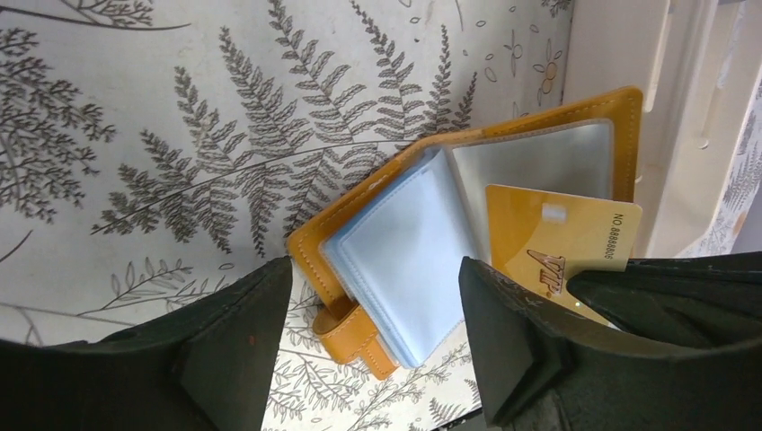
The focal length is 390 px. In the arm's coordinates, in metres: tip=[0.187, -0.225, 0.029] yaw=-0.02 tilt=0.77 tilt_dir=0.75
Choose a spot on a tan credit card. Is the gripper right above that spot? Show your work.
Tan credit card: at (562, 233)
Spot straight below the gripper: (366, 260)
Offset right in the picture ≈ 0.064 m
Offset up in the picture ≈ 0.011 m
Picture right, in the arm's axes = (cos(yaw), sin(yaw)) = (cos(-0.02), sin(-0.02)) = (1.000, -0.020)
Picture up, in the arm's axes = (-sin(yaw), cos(yaw)) = (0.020, 1.000)
Move = offset right × picture right + offset up × picture up = 0.064 × (1.000, -0.020) + 0.011 × (0.020, 1.000) = (0.064, 0.010) m
New position = tip + move = (0.187, -0.225) + (0.064, 0.010) = (0.251, -0.215) m
Length of the move = √(0.064² + 0.010²) = 0.065 m
Lined up (within 0.02 m)? 0.065 ≥ 0.02, so no
